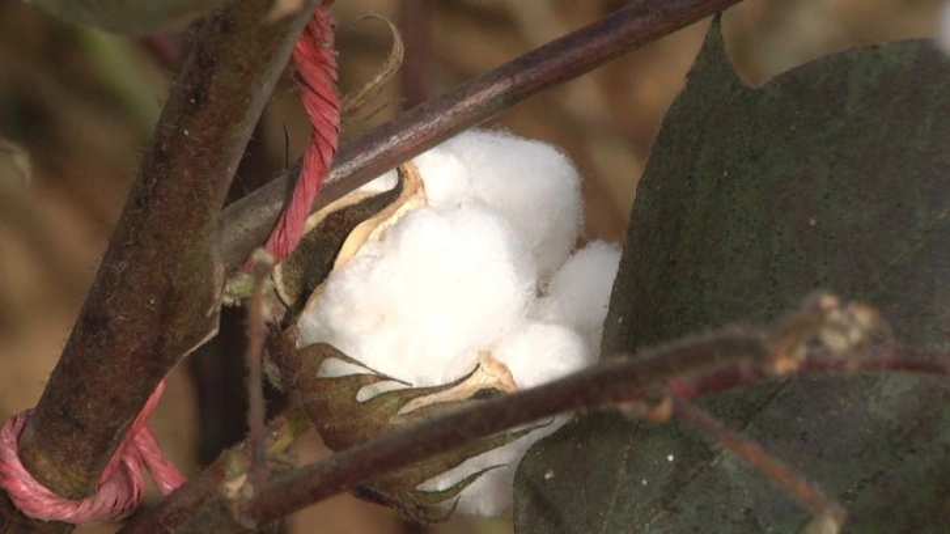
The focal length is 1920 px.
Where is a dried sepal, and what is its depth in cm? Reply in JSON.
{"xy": [393, 416], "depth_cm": 31.9}
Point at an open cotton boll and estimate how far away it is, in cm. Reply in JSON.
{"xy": [427, 296], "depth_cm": 33.2}
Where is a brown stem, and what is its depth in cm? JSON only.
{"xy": [257, 369], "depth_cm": 27.2}
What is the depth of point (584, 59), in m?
0.326
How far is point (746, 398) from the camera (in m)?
0.304
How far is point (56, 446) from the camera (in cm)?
32.5
